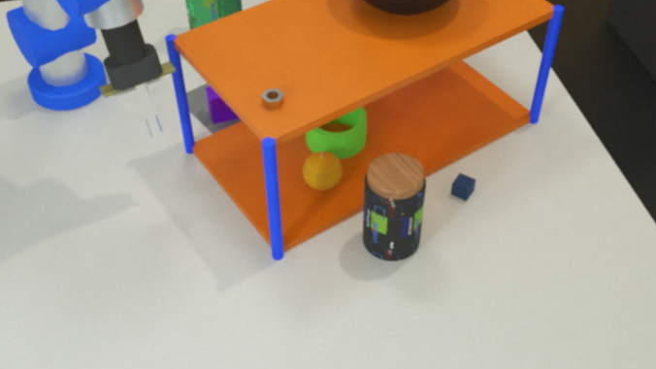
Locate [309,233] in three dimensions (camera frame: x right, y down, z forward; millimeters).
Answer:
(-28, 72, 1196)

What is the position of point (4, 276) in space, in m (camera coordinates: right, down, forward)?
(-0.459, 0.130, 1.164)

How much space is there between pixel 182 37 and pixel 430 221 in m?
0.46

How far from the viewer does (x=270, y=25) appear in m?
1.20

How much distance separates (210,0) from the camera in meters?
1.43

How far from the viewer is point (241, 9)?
1500 millimetres

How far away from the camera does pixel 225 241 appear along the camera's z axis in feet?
3.95

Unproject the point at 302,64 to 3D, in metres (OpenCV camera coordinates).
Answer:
(-0.036, -0.167, 1.130)

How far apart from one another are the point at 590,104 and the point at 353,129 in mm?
1781

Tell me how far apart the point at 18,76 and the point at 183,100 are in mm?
414

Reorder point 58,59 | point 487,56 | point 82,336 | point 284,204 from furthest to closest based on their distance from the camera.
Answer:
1. point 487,56
2. point 58,59
3. point 284,204
4. point 82,336

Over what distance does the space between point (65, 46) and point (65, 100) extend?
0.327 feet

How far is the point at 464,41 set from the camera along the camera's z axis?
45.85 inches

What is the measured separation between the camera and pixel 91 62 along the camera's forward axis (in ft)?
4.75

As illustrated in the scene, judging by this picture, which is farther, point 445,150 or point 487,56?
point 487,56

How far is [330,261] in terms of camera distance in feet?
3.86

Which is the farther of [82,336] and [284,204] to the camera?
[284,204]

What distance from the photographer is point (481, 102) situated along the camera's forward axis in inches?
54.95

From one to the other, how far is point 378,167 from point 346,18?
0.25m

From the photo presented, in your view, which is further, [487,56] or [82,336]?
[487,56]

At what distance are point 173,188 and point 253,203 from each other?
139 mm

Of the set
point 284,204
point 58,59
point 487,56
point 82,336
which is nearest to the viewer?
point 82,336

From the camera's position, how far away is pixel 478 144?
1325 mm
